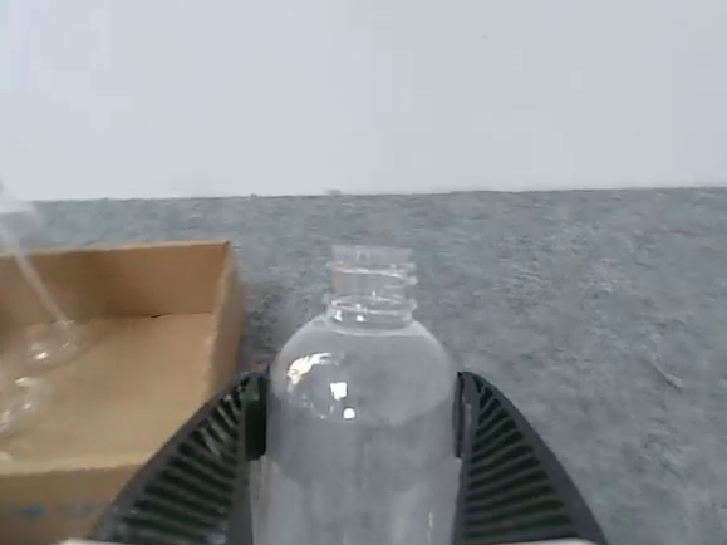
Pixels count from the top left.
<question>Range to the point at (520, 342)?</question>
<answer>around 11.5 in</answer>
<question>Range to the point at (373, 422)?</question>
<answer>around 4.4 in</answer>
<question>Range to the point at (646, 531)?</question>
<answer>around 8.5 in</answer>
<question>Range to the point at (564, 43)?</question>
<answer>around 15.8 in</answer>
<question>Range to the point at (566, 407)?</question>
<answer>around 10.3 in</answer>
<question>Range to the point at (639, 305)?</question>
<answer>around 12.0 in</answer>
